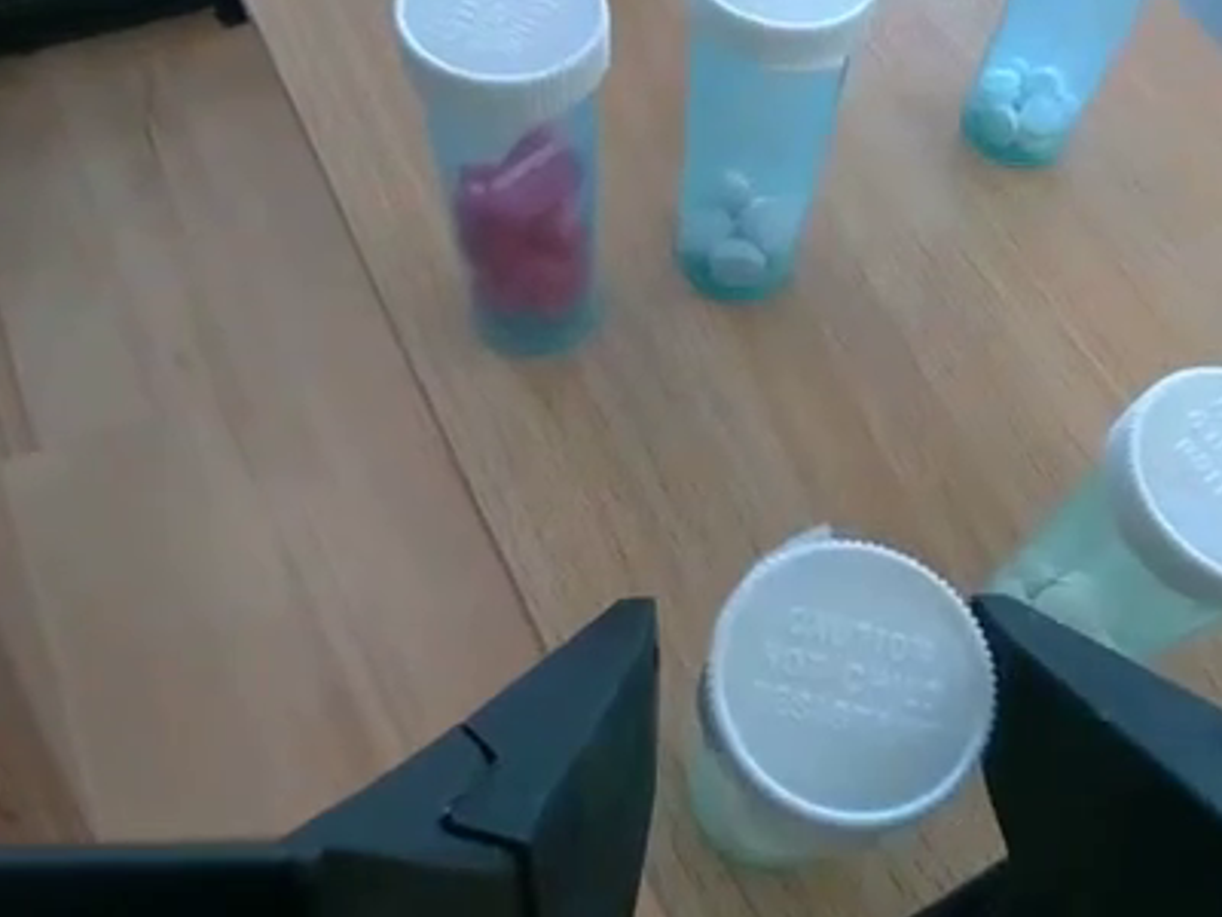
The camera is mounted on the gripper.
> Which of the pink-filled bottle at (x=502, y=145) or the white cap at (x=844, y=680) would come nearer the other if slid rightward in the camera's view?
the pink-filled bottle
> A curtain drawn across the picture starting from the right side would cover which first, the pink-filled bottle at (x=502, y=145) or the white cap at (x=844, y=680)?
the white cap
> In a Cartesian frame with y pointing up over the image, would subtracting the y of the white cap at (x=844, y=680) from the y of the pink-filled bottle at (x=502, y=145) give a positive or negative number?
positive
